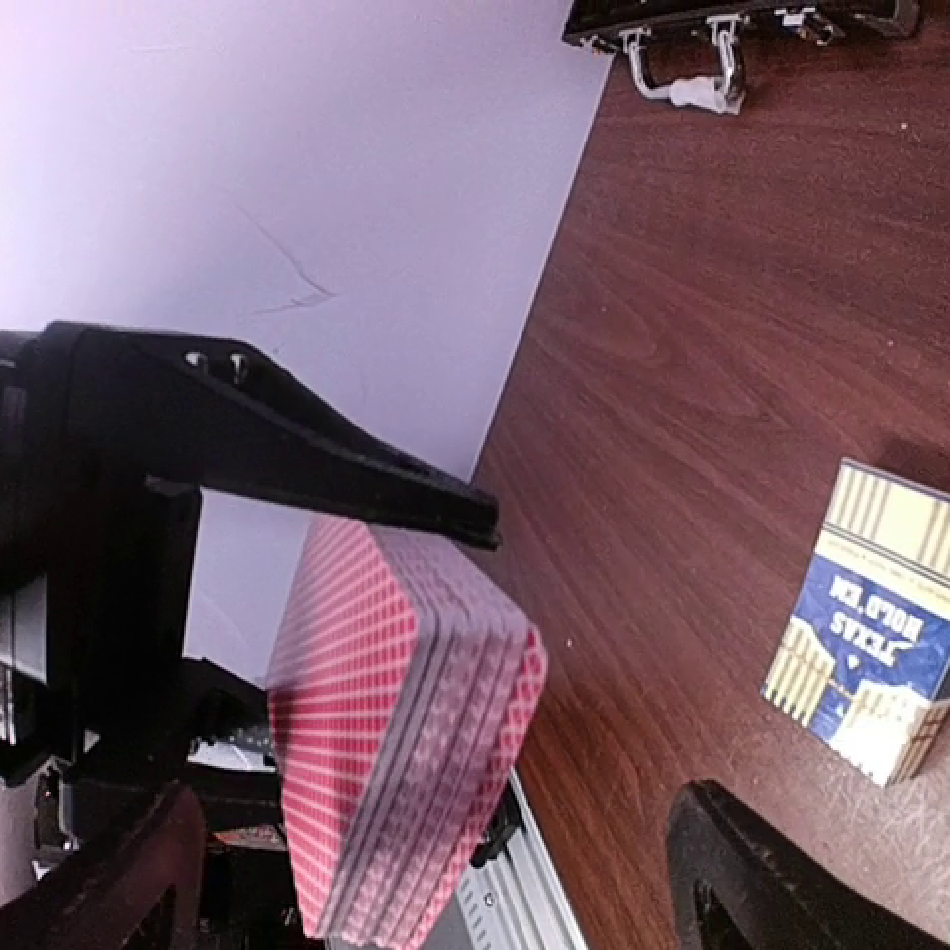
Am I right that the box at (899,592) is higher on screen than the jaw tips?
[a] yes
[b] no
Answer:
a
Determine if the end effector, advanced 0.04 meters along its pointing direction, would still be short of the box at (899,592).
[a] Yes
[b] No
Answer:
a
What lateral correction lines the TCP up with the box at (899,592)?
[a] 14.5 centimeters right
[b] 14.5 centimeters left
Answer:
a
